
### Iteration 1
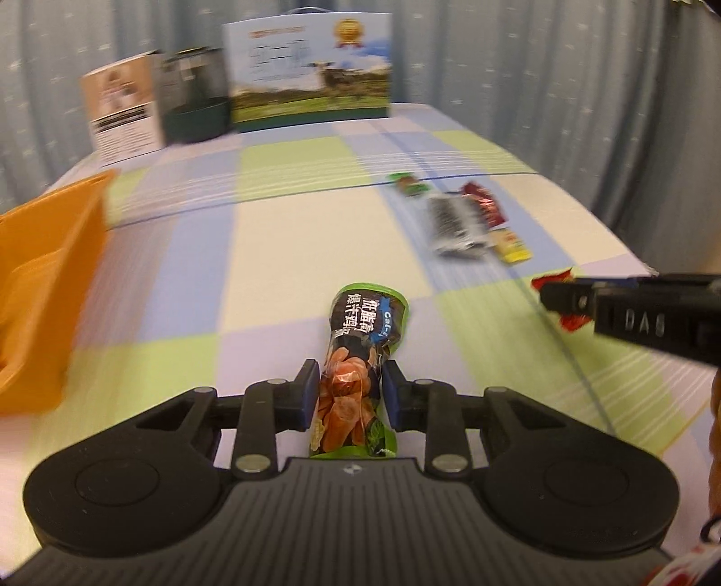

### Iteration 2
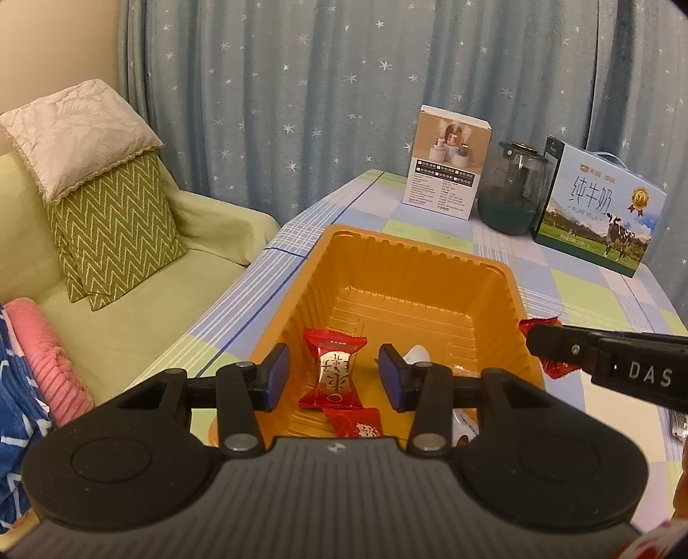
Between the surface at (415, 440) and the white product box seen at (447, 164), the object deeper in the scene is the white product box seen at (447, 164).
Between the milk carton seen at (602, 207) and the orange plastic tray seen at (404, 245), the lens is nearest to the orange plastic tray.
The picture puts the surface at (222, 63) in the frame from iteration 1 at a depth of 43.9cm.
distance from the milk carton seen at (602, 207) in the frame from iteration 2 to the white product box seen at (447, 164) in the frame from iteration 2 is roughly 31.9cm

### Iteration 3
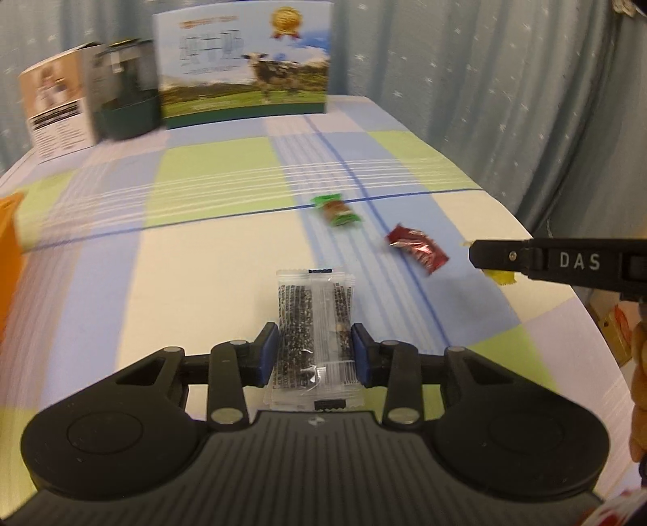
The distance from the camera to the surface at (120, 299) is 18.9cm.

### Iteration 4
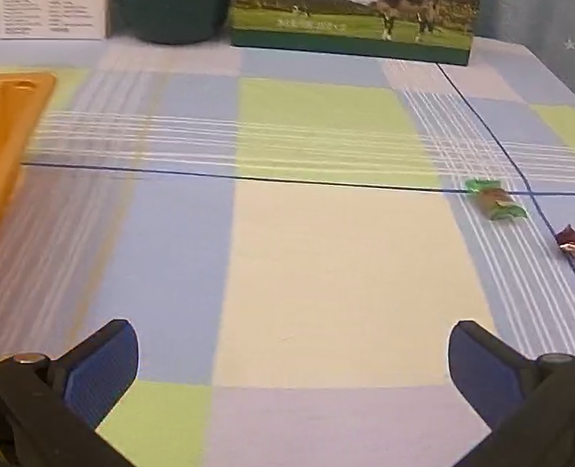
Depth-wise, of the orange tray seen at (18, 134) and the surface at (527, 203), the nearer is the orange tray seen at (18, 134).
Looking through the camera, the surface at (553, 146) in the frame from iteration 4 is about 46.6cm away.
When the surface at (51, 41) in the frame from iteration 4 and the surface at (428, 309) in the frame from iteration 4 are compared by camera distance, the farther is the surface at (51, 41) in the frame from iteration 4.
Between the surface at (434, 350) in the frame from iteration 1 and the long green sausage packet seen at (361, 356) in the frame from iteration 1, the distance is 6.3cm.
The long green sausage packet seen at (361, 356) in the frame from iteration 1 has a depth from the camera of 14.9cm.
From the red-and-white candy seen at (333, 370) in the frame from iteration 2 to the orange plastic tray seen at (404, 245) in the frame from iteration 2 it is 16.3cm.
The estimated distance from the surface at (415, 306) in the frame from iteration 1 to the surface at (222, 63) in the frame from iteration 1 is 51.0cm.
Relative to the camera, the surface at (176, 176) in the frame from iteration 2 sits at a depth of 107.4cm.
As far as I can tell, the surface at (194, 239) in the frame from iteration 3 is 23.8cm from the camera.
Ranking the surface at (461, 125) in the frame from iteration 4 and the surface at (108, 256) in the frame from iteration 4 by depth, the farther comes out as the surface at (461, 125) in the frame from iteration 4.
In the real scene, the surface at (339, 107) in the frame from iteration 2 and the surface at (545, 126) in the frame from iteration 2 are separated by 51.1cm, point to point.
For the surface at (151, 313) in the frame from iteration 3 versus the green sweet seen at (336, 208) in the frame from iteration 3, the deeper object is the green sweet seen at (336, 208) in the frame from iteration 3.
